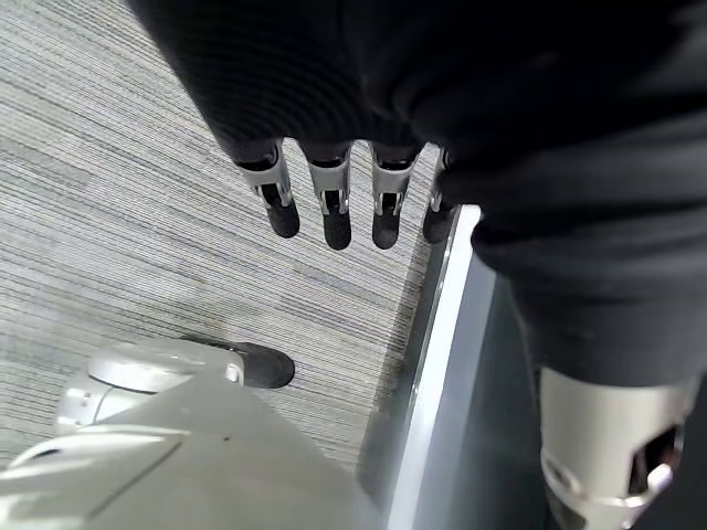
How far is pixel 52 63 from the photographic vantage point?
448 millimetres

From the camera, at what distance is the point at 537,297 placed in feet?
0.203

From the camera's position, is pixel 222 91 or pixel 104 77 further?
pixel 104 77

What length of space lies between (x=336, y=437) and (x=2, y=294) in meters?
0.489

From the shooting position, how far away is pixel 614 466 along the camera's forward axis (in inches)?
2.75

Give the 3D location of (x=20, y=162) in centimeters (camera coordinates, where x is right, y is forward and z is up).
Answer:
(-43.2, 43.6, 15.5)

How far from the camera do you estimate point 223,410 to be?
18.7cm

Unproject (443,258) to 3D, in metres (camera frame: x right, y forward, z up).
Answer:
(0.129, 0.541, 0.041)

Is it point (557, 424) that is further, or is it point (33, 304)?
point (33, 304)

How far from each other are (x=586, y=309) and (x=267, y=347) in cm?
51.5

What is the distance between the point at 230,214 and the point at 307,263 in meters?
0.135

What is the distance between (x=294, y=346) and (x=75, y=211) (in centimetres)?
34.3

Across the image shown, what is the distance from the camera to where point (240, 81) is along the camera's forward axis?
2.71 inches

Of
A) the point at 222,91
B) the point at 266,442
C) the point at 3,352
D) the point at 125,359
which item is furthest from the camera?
the point at 3,352

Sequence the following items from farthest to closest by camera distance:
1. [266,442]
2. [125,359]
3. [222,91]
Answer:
[125,359] → [266,442] → [222,91]

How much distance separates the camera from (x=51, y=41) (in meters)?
0.448

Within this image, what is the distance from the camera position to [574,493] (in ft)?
0.254

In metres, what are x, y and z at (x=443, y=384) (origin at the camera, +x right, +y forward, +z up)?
(0.118, 0.498, -0.144)

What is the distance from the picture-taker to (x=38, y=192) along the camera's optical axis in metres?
0.442

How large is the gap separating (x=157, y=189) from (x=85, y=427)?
439 millimetres

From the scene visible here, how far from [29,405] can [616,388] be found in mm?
607

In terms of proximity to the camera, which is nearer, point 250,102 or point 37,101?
point 250,102

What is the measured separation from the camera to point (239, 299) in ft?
1.701
